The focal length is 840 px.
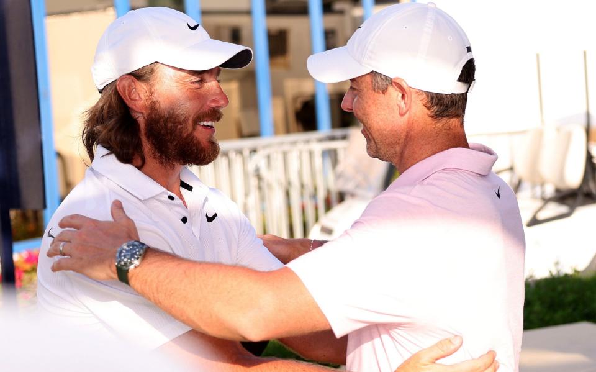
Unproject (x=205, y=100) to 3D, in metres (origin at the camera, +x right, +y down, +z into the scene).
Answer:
(-0.32, -0.30, 2.92)

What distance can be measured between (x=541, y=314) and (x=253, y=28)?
204 inches

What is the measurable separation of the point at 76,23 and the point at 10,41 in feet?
17.6

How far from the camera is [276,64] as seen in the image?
10156 mm

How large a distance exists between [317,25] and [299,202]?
250 cm

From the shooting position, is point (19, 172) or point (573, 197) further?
point (573, 197)

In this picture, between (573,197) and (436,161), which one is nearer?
(436,161)

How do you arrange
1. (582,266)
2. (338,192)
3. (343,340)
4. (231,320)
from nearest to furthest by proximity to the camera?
(231,320), (343,340), (582,266), (338,192)

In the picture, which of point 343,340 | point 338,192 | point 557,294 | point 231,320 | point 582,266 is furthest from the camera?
point 338,192

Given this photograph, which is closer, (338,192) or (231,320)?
(231,320)

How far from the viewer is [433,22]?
8.10 feet

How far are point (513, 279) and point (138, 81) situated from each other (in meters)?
1.37

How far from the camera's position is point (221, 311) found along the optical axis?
207 cm

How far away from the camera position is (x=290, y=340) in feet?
9.97

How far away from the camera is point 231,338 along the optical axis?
83.4 inches

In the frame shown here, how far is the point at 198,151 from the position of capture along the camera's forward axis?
9.49 ft

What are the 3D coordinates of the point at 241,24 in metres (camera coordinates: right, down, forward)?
(-0.67, -1.89, 9.81)

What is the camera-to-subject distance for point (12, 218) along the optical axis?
812 cm

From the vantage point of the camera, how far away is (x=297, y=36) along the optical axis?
33.6 feet

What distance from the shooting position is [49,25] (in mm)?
8328

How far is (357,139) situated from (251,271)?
272 inches

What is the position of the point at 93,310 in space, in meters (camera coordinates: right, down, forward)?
(-0.59, 0.36, 2.42)

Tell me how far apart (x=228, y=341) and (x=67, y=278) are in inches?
20.0
